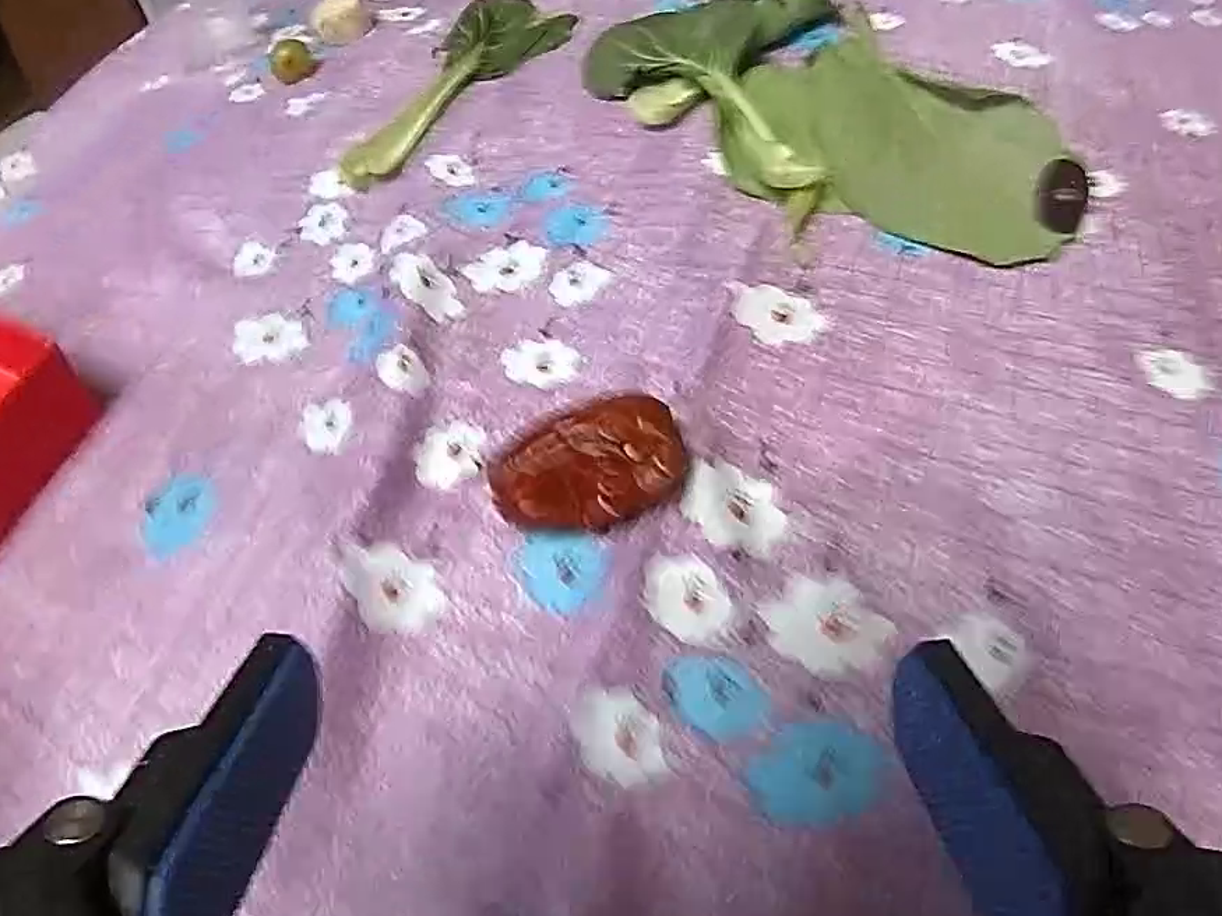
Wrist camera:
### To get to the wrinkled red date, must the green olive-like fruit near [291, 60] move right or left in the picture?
right

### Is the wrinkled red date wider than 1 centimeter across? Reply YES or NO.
YES

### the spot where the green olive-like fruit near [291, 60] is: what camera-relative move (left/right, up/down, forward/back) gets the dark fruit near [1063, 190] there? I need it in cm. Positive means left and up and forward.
(+30.3, +10.7, +14.9)

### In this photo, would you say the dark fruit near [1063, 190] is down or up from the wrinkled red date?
up

